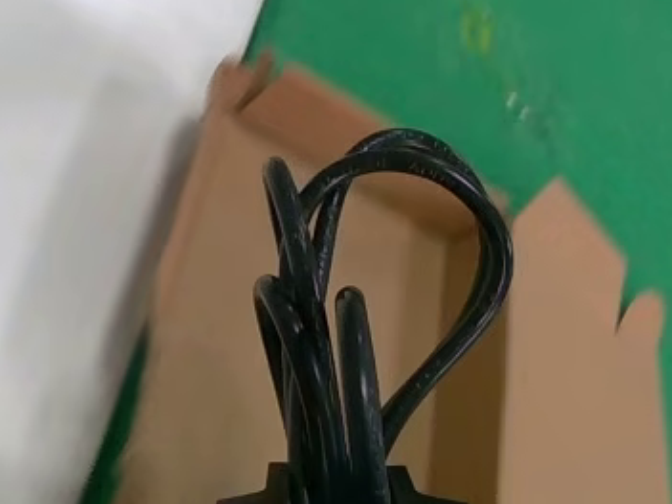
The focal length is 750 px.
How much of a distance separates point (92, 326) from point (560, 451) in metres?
0.282

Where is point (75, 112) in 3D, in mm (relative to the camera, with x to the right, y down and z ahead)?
(-136, -73, 381)

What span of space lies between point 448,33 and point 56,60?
0.327 metres

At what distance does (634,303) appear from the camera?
0.599 m

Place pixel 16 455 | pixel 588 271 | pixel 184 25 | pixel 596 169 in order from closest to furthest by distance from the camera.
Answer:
pixel 16 455 → pixel 184 25 → pixel 588 271 → pixel 596 169

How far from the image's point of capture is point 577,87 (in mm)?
690

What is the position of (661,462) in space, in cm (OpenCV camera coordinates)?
(23.6, 15.3, 56.7)

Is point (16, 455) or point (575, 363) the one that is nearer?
point (16, 455)

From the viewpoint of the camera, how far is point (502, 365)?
17.02 inches

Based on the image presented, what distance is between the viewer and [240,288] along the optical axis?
15.53 inches

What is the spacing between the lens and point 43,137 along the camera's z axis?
0.366m

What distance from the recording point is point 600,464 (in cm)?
50.6

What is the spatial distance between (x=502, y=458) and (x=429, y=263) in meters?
0.137

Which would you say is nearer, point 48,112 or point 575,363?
point 48,112

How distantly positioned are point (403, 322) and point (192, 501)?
195 millimetres

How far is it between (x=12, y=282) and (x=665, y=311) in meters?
0.528

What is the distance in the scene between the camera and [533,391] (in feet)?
1.468

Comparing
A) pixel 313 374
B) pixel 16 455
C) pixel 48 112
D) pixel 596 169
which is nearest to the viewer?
pixel 313 374

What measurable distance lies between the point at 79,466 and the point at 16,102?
0.179 metres

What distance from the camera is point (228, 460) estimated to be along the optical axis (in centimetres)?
34.3

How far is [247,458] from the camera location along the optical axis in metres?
0.361

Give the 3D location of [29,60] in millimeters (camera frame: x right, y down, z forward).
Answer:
(-159, -99, 375)
